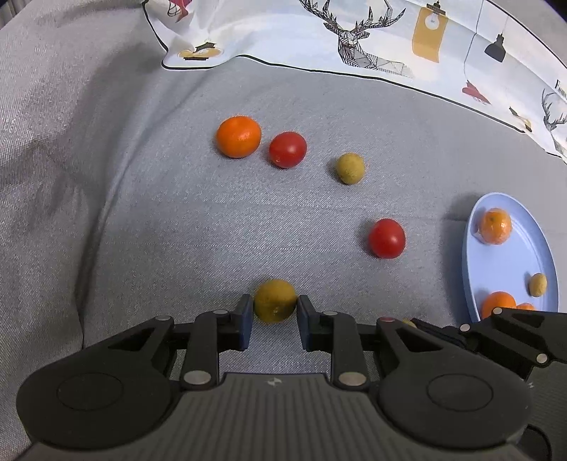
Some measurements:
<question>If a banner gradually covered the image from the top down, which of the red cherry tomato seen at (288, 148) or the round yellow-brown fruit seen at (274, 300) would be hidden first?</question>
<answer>The red cherry tomato.</answer>
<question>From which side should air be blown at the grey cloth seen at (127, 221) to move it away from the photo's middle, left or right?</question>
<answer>Right.</answer>
